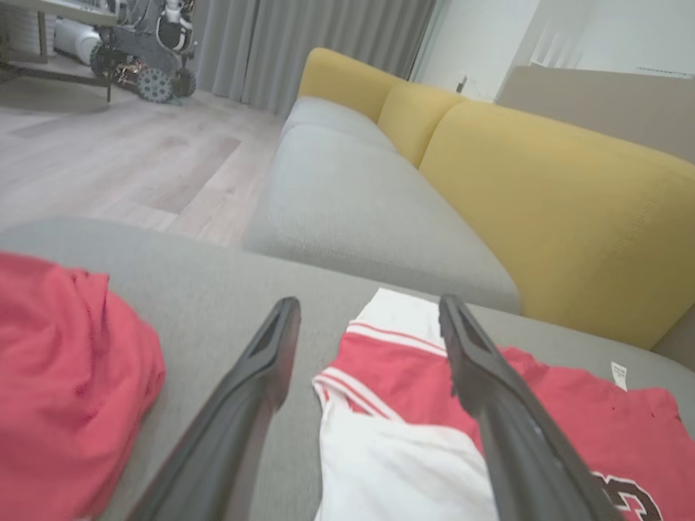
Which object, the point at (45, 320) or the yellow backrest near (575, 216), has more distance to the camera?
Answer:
the yellow backrest near (575, 216)
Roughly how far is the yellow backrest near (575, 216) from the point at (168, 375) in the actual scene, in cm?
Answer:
around 76.7 cm
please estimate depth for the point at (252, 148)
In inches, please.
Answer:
around 86.6 in
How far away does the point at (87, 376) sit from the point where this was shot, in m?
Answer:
around 0.201 m
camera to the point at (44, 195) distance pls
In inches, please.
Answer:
around 42.4 in
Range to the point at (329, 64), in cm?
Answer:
around 254.5 cm
